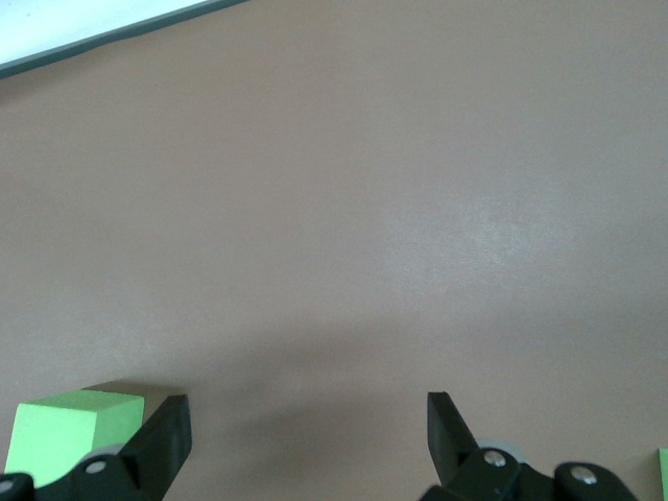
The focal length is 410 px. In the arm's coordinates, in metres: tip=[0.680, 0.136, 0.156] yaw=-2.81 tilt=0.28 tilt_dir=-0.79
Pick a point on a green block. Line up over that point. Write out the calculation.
Green block: at (63, 437)
Spot straight below the gripper: (345, 353)
Gap right in the image ≈ -0.190 m
Gap up in the image ≈ -0.050 m
Image right, in the arm's axes = (cos(yaw), sin(yaw)) = (cos(-2.81), sin(-2.81)) = (-0.946, -0.326)
Image up, in the arm's axes = (-sin(yaw), cos(yaw)) = (0.326, -0.946)
Move = gap right × image right + gap up × image up = -0.190 × (-0.946, -0.326) + (-0.050) × (0.326, -0.946) = (0.163, 0.109) m
New position = tip + move = (0.680, 0.136) + (0.163, 0.109) = (0.843, 0.245) m
Distance to move = √(0.163² + 0.109²) = 0.196 m
Lined up to begin with (within 0.02 m)? 0.196 ≥ 0.02, so no
